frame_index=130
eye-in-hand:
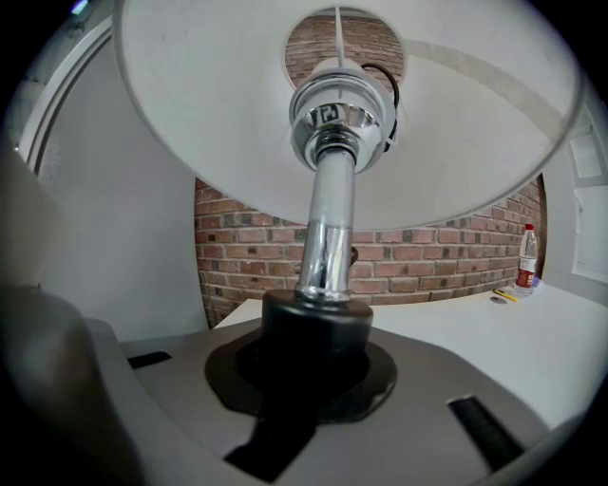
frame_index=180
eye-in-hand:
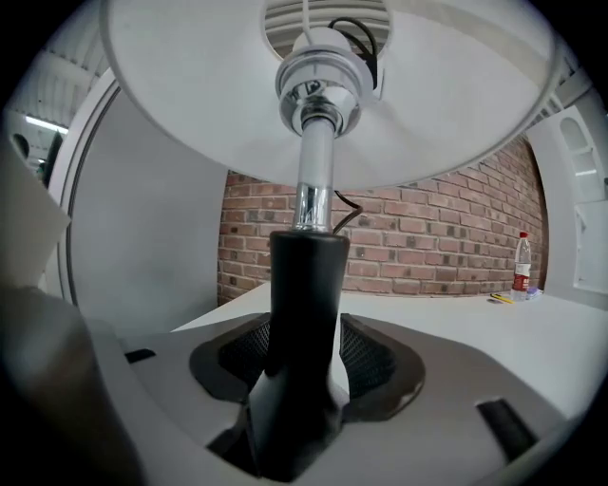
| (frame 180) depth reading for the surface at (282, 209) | 554 millimetres |
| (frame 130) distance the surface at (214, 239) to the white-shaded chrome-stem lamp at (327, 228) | 589 millimetres |
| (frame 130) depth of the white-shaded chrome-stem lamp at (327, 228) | 57 millimetres |
